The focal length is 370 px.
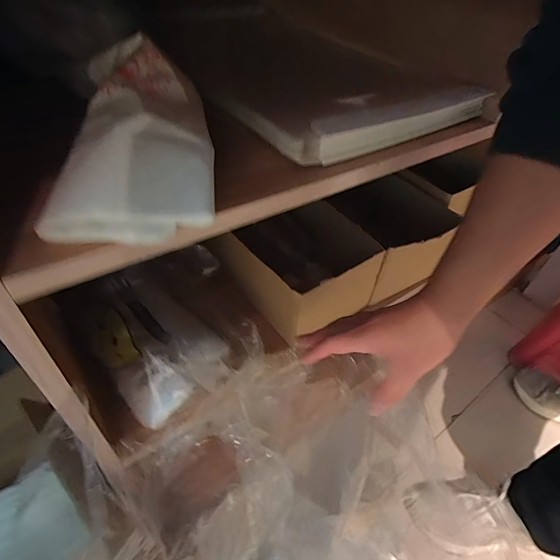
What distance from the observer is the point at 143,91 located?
26.8 cm

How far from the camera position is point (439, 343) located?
0.308 m

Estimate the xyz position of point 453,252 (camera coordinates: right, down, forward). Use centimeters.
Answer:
(14.7, -2.4, 31.0)

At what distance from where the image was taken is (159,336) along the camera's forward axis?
40.2 cm

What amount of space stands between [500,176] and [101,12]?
442mm

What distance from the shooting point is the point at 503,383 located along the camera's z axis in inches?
36.39

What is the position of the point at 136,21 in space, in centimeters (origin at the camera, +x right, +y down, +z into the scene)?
(-18.7, -33.8, 48.1)

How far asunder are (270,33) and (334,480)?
0.832 m

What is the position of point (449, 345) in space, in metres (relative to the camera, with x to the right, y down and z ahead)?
(0.141, 0.054, 0.307)

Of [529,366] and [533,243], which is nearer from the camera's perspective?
[533,243]

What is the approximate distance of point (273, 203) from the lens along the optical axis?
0.278 metres

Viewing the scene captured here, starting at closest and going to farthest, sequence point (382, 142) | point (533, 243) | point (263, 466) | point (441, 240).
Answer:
point (533, 243)
point (382, 142)
point (263, 466)
point (441, 240)

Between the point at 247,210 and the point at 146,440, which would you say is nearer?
the point at 247,210

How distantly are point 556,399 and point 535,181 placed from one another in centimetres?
77.1

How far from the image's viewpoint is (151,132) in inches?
9.63

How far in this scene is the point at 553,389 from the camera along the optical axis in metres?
0.841

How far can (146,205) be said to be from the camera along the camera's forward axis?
21.7 cm

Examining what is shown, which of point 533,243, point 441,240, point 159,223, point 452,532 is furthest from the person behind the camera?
point 452,532

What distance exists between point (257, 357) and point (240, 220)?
231 millimetres

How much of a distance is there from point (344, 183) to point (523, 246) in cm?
14.8

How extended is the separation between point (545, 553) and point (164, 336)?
0.658 meters

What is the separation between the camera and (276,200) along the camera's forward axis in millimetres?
277
